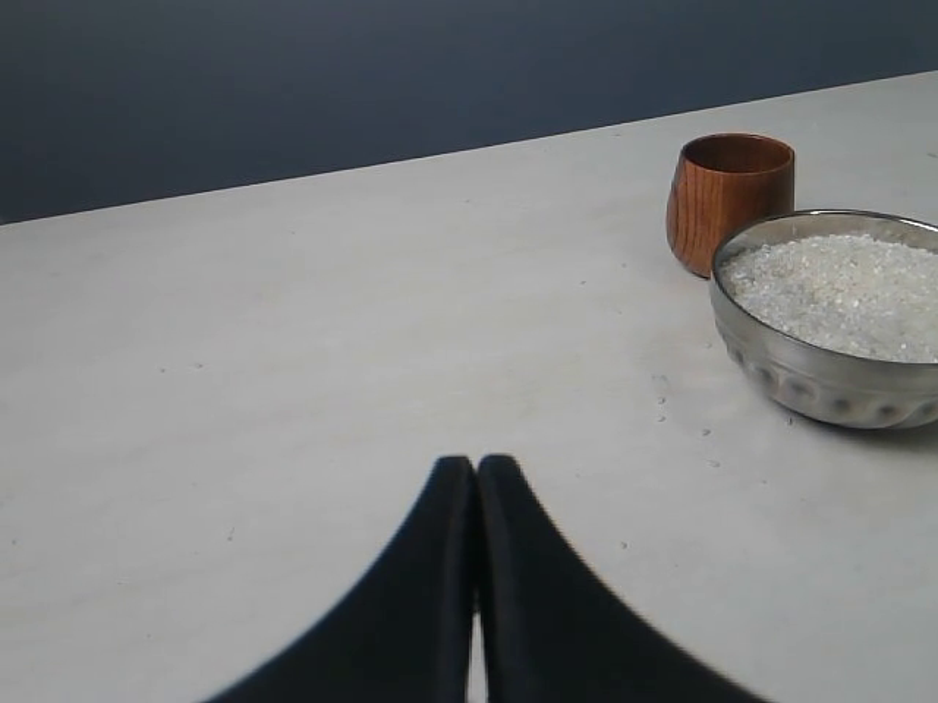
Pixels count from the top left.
Prompt: Where does the bowl @ x=828, y=387 sit laterally compared with the fingertips?
Response: right: 0.155 m

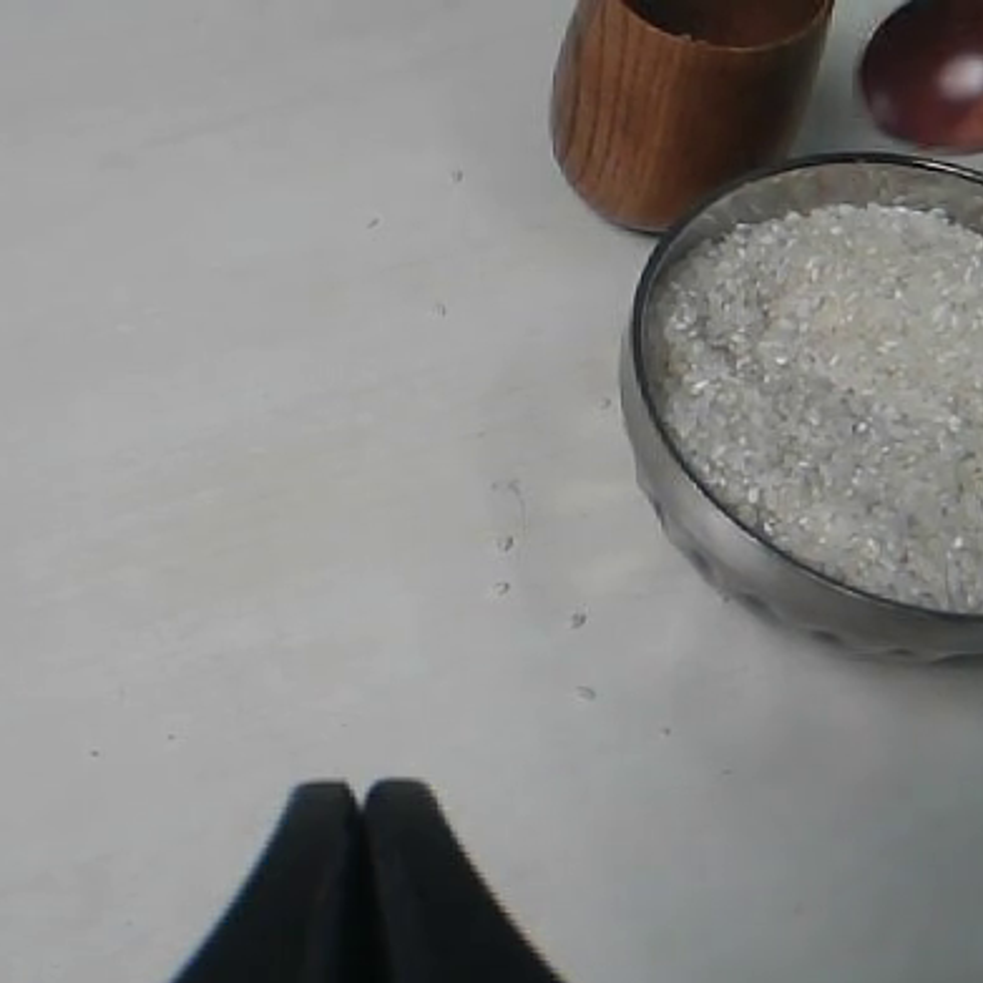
Prompt: Where does the cup @ x=682, y=94 sit laterally compared with the fingertips?
Response: right: 0.093 m

